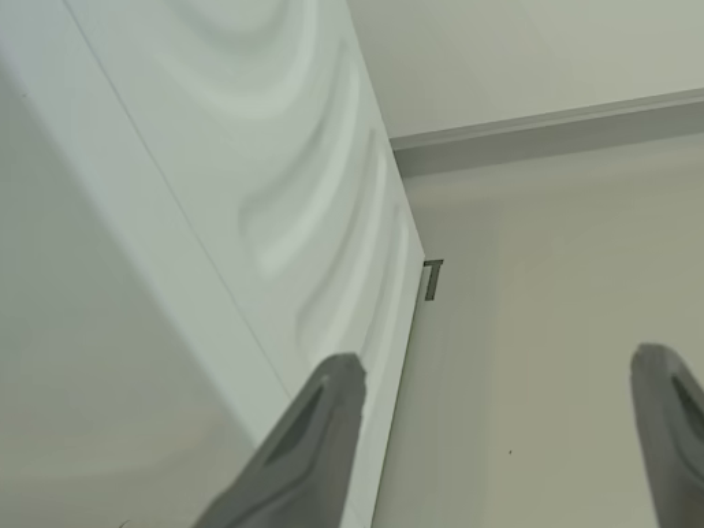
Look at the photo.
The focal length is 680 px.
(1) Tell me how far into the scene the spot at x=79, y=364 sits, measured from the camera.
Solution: Approximately 40.2 centimetres
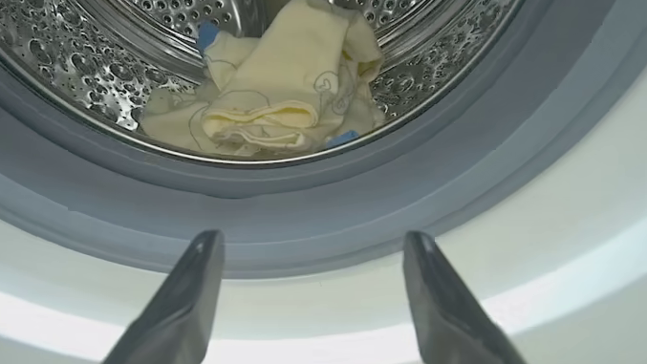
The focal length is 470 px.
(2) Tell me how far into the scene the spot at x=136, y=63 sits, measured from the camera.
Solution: Approximately 48.2 centimetres
